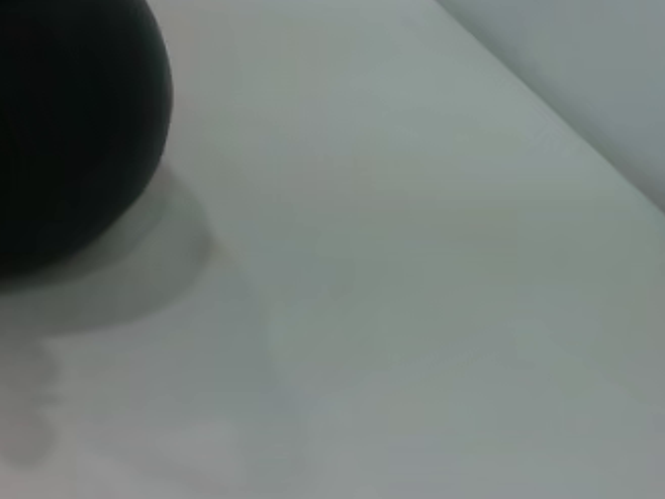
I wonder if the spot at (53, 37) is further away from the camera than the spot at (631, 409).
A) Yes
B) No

B) No

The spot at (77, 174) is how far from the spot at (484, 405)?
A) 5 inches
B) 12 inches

A) 5 inches

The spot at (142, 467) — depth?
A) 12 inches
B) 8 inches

A) 12 inches

